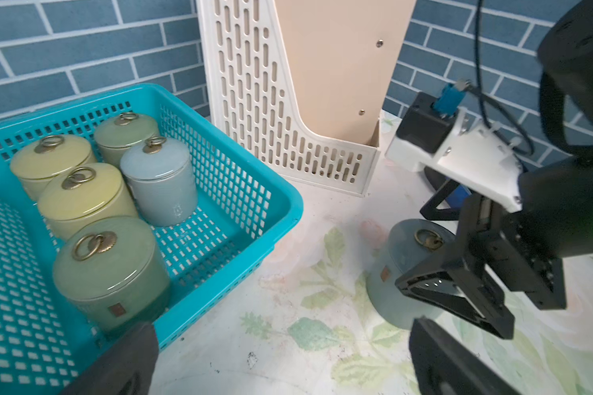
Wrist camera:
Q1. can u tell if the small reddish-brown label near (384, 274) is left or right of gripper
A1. right

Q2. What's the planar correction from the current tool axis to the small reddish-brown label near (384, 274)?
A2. Right: 4.1 in; down: 4.9 in.

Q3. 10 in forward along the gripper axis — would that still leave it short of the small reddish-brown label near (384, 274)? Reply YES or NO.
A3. NO.

